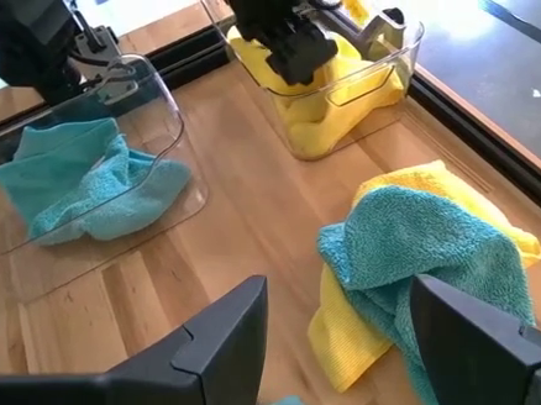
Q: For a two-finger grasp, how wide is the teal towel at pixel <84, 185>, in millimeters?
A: roughly 195 millimeters
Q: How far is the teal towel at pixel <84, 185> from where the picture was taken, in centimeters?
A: roughly 41.0 centimeters
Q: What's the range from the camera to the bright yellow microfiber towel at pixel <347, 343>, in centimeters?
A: roughly 32.3 centimeters
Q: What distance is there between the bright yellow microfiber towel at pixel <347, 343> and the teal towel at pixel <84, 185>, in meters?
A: roughly 0.309 meters
